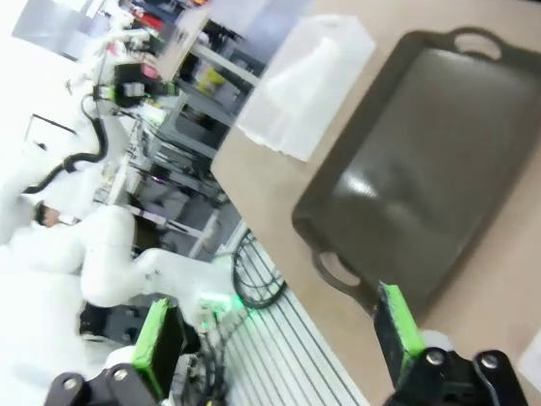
**Check which of the spot at pixel (x=224, y=67) and the spot at pixel (x=428, y=98) is farther from the camera.**
spot at pixel (x=224, y=67)

**Check which of the spot at pixel (x=249, y=27) and the spot at pixel (x=379, y=150) is farther from the camera.**
spot at pixel (x=249, y=27)

**Check which of the spot at pixel (x=453, y=161) and the spot at pixel (x=362, y=403) is farther from the camera.**
spot at pixel (x=362, y=403)

**Give me the range from the camera to the spot at pixel (x=156, y=265). (Unit: m) Just the number.**
0.803

